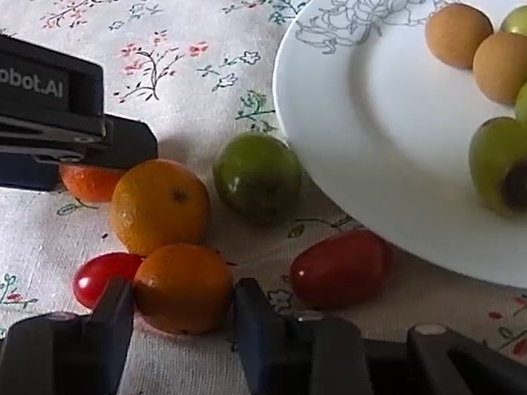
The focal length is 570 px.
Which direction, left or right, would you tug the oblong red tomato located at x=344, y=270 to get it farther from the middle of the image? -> right
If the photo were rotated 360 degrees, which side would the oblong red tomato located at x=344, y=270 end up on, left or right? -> right
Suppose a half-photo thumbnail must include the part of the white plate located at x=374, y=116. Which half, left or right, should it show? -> right
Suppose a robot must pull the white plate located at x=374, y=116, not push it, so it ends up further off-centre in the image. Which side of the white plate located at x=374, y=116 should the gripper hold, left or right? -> right
